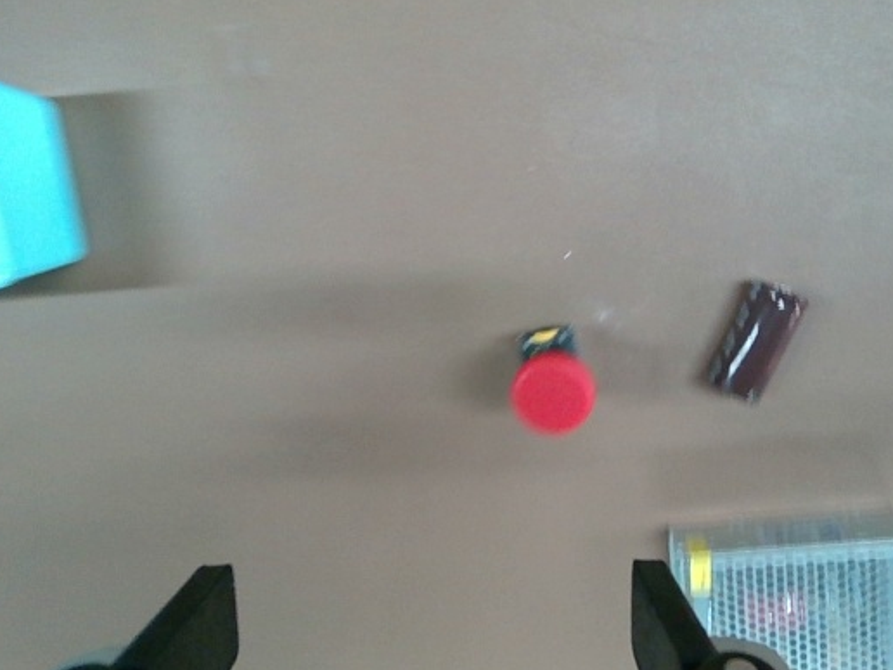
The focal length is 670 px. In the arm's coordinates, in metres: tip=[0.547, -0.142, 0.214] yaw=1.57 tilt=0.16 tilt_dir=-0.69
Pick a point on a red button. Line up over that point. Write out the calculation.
Red button: pixel (552, 386)
Going straight down, the gripper lands at: (500, 350)
Offset right in the image ≈ 0.029 m
Offset up in the image ≈ 0.002 m
Image right, in the arm's axes = (cos(yaw), sin(yaw)) = (cos(1.57), sin(1.57)) = (0.001, 1.000)
Image up, in the arm's axes = (-sin(yaw), cos(yaw)) = (-1.000, 0.001)
Move = offset right × image right + offset up × image up = 0.029 × (0.001, 1.000) + 0.002 × (-1.000, 0.001) = (-0.002, 0.029) m
Target = tip + move = (0.547, -0.142) + (-0.002, 0.029) = (0.545, -0.113) m
Length of the move = √((-0.002)² + 0.029²) = 0.029 m
Lined up already (within 0.02 m)? 0.029 ≥ 0.02, so no
